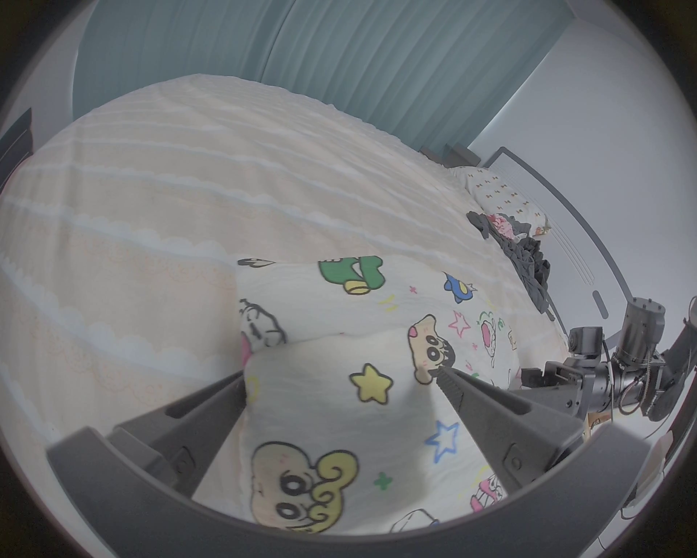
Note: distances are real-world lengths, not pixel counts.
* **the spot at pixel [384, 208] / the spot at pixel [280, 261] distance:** 20 cm
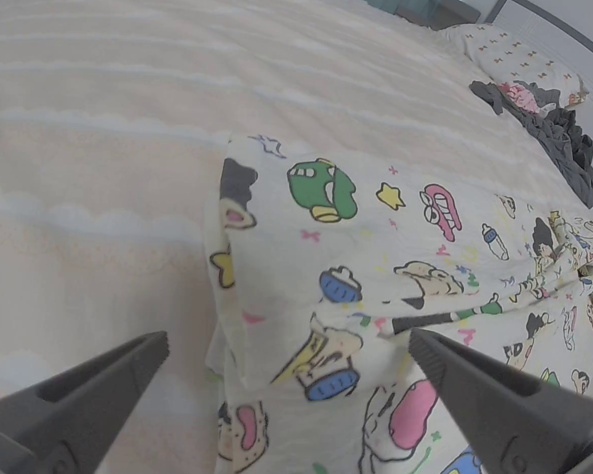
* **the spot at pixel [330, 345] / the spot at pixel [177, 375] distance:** 6 cm
